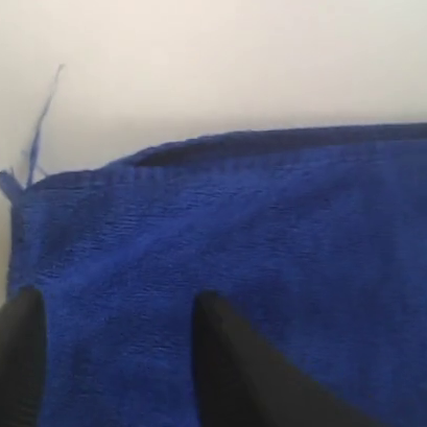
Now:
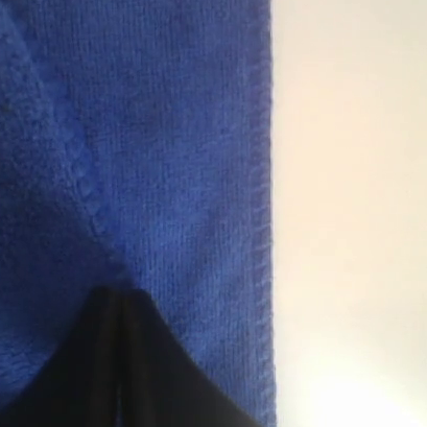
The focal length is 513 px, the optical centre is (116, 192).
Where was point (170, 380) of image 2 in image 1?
on the gripper
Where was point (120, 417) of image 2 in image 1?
on the gripper
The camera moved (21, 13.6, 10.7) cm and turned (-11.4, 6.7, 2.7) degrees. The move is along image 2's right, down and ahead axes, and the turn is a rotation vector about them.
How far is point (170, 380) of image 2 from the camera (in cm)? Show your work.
Match in image 1: it moves with the camera, so can't triangulate
Depth by eye ≈ 7.9 cm
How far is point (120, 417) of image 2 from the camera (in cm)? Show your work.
Match in image 1: it moves with the camera, so can't triangulate
Depth by eye ≈ 10.4 cm
